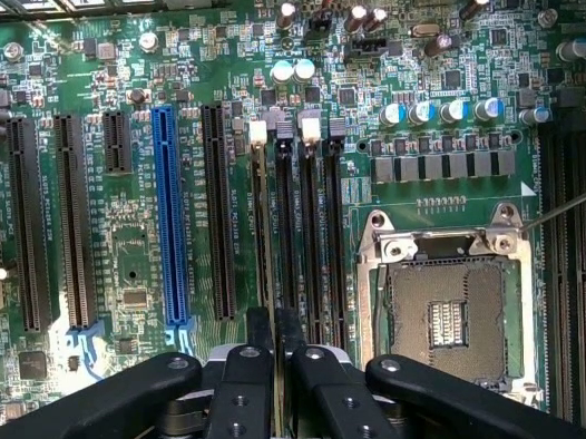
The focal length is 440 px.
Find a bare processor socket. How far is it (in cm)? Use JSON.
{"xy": [445, 311], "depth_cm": 19.1}
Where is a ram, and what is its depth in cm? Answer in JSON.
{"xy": [270, 249], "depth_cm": 19.0}
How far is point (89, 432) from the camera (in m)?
0.079
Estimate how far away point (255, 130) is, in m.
0.172
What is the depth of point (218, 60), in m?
0.189
